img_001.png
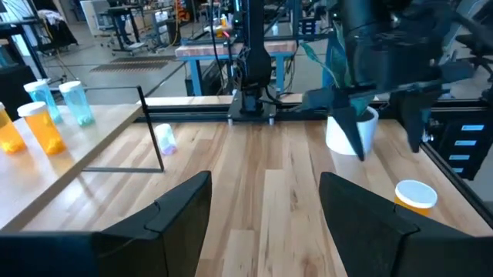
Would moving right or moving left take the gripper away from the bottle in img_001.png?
right

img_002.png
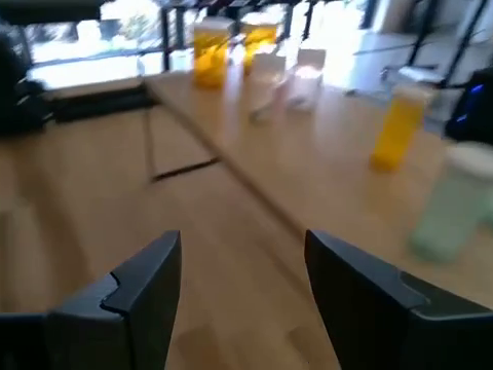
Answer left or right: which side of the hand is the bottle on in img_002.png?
right

